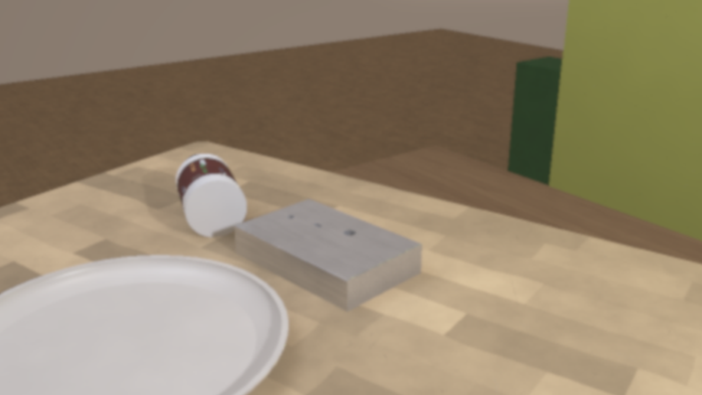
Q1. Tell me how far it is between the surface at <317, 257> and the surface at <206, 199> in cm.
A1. 12

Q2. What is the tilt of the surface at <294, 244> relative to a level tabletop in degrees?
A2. 1

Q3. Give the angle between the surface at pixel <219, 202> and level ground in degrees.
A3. 90

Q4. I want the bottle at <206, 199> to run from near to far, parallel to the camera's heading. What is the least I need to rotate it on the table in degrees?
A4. 19

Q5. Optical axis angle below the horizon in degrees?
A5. 22

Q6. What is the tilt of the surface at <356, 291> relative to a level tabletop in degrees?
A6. 90

